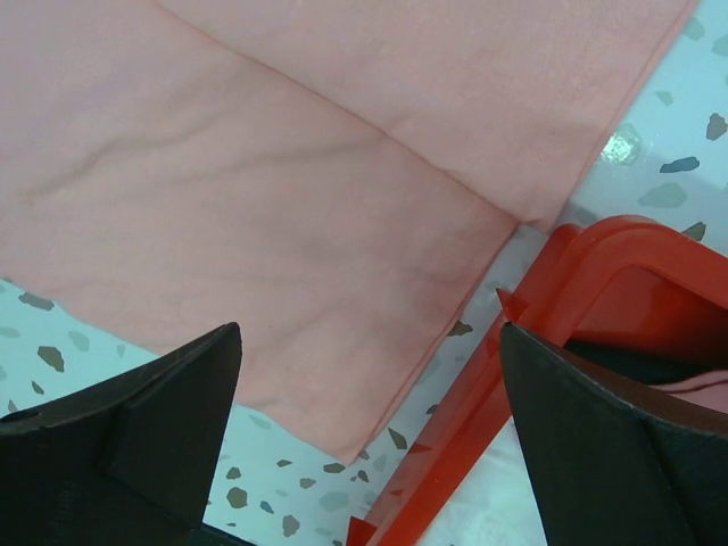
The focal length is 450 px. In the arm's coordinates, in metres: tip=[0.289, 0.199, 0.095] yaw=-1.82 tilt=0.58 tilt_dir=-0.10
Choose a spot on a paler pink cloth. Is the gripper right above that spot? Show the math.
Paler pink cloth: at (316, 188)
Going straight down, the gripper lands at: (385, 265)
Gap right in the image ≈ -0.035 m
Gap up in the image ≈ 0.039 m
Image right, in the arm's axes = (cos(yaw), sin(yaw)) = (cos(-1.82), sin(-1.82)) = (-0.247, -0.969)
Image up, in the arm's axes = (-sin(yaw), cos(yaw)) = (0.969, -0.247)
Move = gap right × image right + gap up × image up = -0.035 × (-0.247, -0.969) + 0.039 × (0.969, -0.247) = (0.046, 0.024) m
Target = tip + move = (0.289, 0.199) + (0.046, 0.024) = (0.335, 0.223) m
Length of the move = √(0.046² + 0.024²) = 0.052 m
Lined up (within 0.02 m)? 0.052 ≥ 0.02, so no
